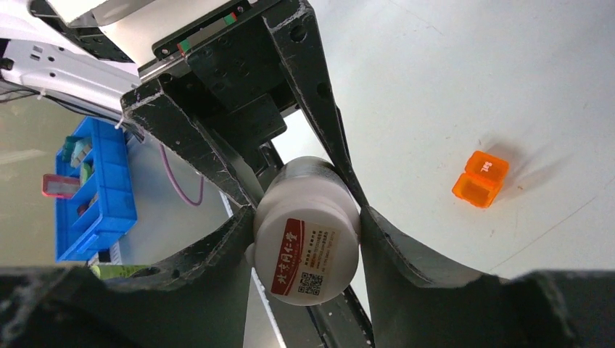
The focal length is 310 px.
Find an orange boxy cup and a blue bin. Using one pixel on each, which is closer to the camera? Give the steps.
Orange boxy cup: pixel (477, 188), depth ~ 34.9 cm
Blue bin: pixel (88, 232), depth ~ 66.9 cm
Compare the depths: 34.9 < 66.9
Answer: orange boxy cup
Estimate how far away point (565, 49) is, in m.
0.354
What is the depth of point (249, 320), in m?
0.062
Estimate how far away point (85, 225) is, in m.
0.772
